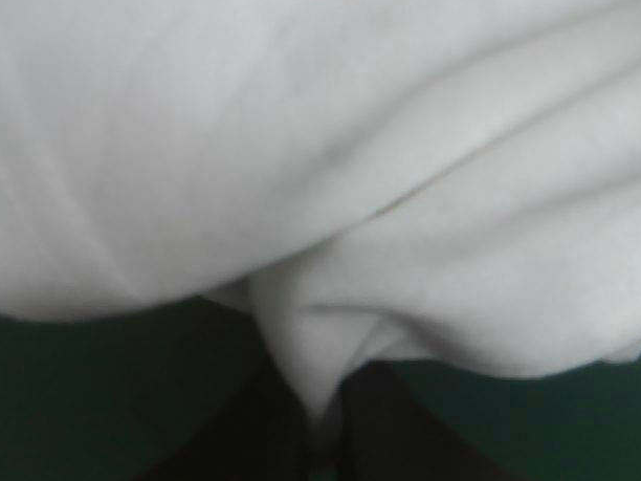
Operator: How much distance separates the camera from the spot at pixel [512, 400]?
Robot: 5.2in.
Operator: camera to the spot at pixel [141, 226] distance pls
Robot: Its depth is about 2.5in.
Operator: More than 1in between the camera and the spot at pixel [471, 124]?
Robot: Yes
